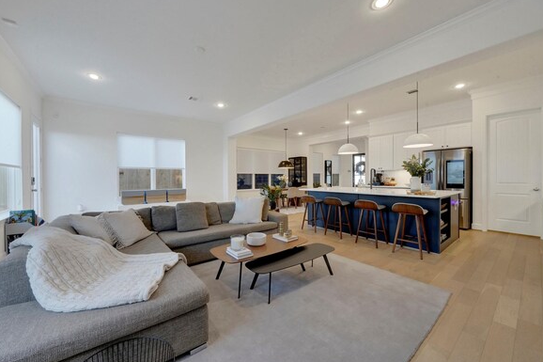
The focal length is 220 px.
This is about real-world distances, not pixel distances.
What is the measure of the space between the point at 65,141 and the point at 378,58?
5902 millimetres

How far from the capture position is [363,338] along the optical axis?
170 centimetres

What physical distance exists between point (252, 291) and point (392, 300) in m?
1.40

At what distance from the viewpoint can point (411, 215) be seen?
12.5ft

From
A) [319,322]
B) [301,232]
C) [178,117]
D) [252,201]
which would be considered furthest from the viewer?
[178,117]

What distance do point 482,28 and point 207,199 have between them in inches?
239

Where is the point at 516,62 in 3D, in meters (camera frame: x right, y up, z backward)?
(3.67, 1.78, -3.44)

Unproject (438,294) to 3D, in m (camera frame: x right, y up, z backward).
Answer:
(1.68, -1.15, -2.31)

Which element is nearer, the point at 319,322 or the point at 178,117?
the point at 319,322

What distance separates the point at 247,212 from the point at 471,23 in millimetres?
3579

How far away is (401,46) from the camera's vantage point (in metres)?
2.74

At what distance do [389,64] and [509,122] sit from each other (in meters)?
3.42

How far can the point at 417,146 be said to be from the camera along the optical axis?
14.0 feet

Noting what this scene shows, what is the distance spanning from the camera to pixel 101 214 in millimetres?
2771

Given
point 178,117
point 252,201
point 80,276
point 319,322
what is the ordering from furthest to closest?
point 178,117 → point 252,201 → point 319,322 → point 80,276

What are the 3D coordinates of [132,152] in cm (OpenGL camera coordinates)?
(-335, 68, -534)

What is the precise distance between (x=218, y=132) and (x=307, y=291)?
540 centimetres

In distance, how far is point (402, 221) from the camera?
3.75 meters

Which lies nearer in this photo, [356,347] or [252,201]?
[356,347]

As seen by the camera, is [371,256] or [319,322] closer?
[319,322]

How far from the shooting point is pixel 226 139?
6.61 m

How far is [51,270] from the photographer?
1.43 meters

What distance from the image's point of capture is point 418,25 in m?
2.42
